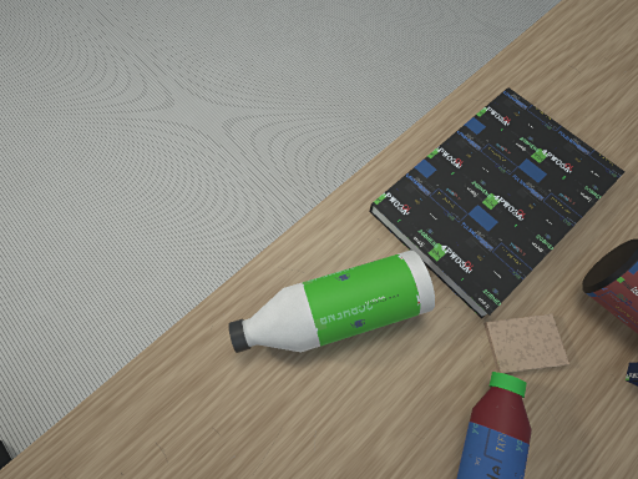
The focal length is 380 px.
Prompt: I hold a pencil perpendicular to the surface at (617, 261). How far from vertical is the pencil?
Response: approximately 89 degrees

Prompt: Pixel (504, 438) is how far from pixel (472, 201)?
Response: approximately 0.238 m

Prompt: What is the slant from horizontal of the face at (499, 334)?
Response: approximately 1 degree

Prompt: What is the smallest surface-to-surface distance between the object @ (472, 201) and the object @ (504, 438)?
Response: approximately 0.055 m

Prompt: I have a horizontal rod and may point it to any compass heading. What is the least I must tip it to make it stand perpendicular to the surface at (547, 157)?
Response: approximately 90 degrees

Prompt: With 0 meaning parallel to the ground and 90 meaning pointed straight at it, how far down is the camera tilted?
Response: approximately 69 degrees

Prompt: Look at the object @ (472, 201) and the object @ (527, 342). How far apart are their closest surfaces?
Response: approximately 0.005 m

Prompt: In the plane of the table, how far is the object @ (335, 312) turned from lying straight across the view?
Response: approximately 17 degrees

